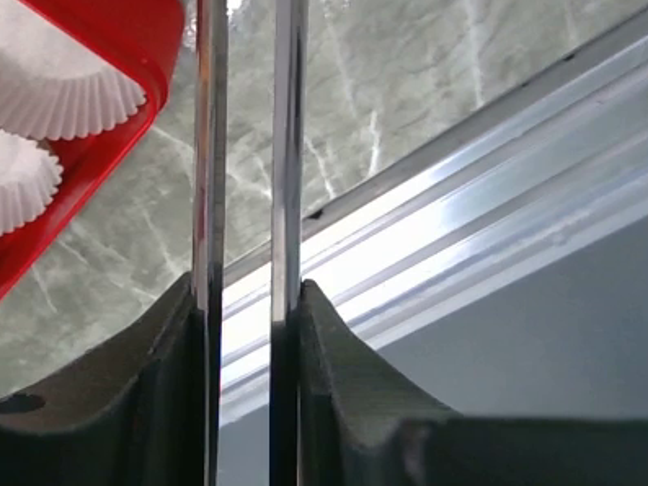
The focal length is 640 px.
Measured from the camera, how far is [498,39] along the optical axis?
246 mm

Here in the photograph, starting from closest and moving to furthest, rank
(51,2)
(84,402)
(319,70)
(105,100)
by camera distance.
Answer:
(84,402)
(51,2)
(105,100)
(319,70)

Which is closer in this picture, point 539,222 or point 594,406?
point 539,222

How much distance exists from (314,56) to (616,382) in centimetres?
27.8

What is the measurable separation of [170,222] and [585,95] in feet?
0.616

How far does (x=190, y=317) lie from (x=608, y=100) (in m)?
0.220

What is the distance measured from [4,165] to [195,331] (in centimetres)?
18.7

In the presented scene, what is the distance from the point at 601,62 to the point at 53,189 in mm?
225

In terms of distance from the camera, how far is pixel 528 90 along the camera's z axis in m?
0.262

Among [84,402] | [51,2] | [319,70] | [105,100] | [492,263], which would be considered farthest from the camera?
[492,263]

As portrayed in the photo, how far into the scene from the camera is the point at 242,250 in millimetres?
309

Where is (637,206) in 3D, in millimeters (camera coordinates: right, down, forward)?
(145, -17, 306)

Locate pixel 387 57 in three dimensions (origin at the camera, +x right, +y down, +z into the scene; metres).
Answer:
(0.025, -0.072, 0.248)

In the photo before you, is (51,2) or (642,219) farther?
(642,219)

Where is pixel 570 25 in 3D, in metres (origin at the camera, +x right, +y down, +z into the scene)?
(0.093, -0.083, 0.245)

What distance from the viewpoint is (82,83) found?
9.23 inches

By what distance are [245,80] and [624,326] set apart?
0.250 m

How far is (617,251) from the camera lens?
325 millimetres

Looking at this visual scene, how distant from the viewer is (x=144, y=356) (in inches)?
3.69

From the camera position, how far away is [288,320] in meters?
0.119

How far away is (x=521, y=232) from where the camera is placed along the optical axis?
0.312 m

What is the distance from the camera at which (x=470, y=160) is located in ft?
0.927
